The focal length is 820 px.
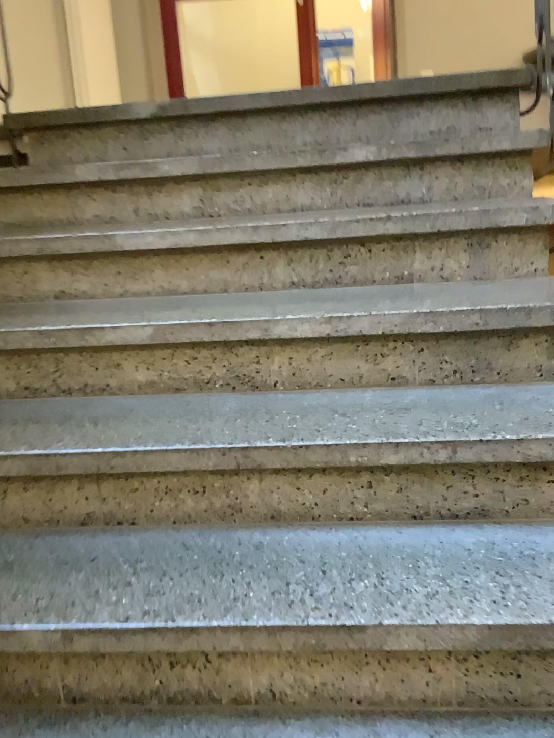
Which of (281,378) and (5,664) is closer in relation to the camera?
(5,664)

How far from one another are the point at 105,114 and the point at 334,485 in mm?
1672

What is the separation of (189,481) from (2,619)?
1.29ft

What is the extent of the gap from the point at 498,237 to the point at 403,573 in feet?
3.05

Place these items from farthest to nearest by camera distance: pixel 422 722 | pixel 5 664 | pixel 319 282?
pixel 319 282
pixel 5 664
pixel 422 722

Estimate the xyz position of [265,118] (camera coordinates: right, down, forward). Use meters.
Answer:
(-0.03, -0.74, 2.43)

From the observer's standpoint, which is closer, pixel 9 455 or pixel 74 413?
pixel 9 455

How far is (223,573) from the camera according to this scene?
1319 millimetres

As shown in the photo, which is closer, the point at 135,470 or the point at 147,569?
the point at 147,569

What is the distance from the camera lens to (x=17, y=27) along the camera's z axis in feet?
13.8

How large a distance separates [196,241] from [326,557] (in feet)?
3.22

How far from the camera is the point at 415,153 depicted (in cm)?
213

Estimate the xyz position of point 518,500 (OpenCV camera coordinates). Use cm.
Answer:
(42, 23, 142)

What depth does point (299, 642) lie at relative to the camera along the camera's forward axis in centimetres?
121

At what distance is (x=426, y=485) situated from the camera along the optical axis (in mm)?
1435

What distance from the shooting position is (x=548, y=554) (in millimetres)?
1290

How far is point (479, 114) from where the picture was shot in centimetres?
230

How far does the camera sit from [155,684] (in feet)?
4.18

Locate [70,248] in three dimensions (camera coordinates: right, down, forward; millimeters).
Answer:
(-530, -310, 2104)

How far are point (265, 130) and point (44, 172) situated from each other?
0.66 m

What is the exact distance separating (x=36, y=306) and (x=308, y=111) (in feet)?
3.35

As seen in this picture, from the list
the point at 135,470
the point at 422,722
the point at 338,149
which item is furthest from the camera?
the point at 338,149

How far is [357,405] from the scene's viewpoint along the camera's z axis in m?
1.52
